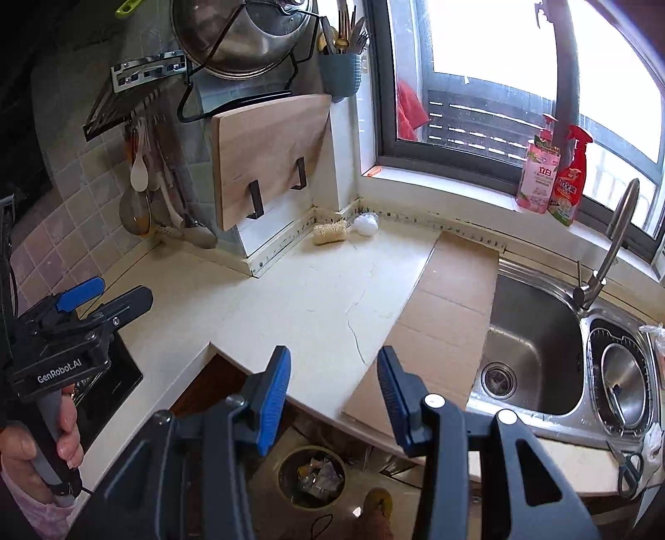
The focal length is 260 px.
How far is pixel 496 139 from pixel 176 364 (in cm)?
96.2

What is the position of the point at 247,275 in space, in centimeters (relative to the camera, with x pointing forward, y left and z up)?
(56.8, 20.0, 2.2)

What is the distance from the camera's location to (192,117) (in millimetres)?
305

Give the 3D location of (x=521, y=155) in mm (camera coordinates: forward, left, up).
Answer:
(512, -539, 371)

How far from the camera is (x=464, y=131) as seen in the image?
0.570 metres

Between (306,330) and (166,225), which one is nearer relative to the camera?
(306,330)

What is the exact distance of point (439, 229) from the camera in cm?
63.3

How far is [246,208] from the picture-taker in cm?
45.8

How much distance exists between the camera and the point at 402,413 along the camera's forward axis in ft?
0.243

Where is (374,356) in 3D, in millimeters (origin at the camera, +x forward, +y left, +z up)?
(392, -65, -113)

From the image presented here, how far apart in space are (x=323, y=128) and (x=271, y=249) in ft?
1.028

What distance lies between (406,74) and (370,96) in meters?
0.148

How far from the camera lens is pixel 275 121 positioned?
1.192ft

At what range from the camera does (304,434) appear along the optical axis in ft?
2.907

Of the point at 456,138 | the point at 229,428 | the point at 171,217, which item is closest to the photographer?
the point at 229,428

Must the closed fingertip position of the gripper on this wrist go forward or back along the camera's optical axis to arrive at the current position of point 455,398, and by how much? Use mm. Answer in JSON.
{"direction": "forward", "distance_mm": 183}

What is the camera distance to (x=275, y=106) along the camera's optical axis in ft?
1.101

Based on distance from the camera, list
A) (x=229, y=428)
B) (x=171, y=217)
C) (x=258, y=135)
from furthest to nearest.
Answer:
(x=171, y=217) → (x=258, y=135) → (x=229, y=428)

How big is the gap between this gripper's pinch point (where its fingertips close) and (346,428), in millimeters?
249

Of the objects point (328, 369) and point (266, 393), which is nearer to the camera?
point (266, 393)

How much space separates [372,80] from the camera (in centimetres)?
55.0

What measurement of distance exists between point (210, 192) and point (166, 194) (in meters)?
0.134

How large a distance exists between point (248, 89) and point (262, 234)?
33.1cm

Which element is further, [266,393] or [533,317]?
[533,317]

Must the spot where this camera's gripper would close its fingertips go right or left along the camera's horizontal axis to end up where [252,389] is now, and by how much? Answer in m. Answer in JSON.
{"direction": "left", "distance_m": 0.032}

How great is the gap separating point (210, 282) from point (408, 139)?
70.5 centimetres

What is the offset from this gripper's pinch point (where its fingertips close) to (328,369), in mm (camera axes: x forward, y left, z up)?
(254, 10, -95)
